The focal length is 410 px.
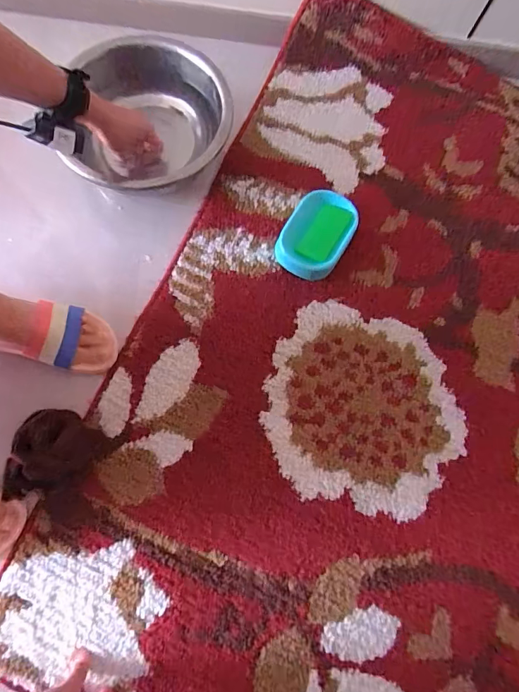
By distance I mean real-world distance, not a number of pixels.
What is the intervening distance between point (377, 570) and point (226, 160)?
2.243 feet

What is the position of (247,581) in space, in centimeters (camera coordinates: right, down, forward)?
(-1.8, 31.9, 57.0)

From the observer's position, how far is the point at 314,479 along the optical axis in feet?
1.991

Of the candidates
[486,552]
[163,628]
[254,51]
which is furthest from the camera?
[254,51]

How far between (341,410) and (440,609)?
288 mm

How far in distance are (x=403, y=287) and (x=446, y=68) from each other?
0.464 metres

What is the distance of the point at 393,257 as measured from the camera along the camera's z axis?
2.281ft

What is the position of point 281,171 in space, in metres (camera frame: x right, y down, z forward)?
(0.038, -0.312, 0.727)

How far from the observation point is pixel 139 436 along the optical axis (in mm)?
599

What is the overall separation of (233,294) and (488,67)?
0.672 meters

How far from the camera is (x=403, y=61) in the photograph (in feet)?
2.510

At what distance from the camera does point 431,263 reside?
2.293 feet

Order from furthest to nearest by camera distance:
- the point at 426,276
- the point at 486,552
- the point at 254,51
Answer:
the point at 254,51, the point at 426,276, the point at 486,552

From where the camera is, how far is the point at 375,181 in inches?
28.70

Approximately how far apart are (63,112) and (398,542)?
2.378 feet

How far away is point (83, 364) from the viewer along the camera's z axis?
60.1cm

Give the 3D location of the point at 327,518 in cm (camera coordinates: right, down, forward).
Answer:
(9.4, 24.3, 59.6)

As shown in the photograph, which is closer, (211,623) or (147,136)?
(211,623)

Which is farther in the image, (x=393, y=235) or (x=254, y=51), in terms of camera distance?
(x=254, y=51)

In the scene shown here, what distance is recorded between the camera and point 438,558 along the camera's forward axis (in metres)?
0.596

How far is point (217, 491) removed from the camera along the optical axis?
59.4 centimetres

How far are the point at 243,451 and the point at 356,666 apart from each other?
0.305 meters
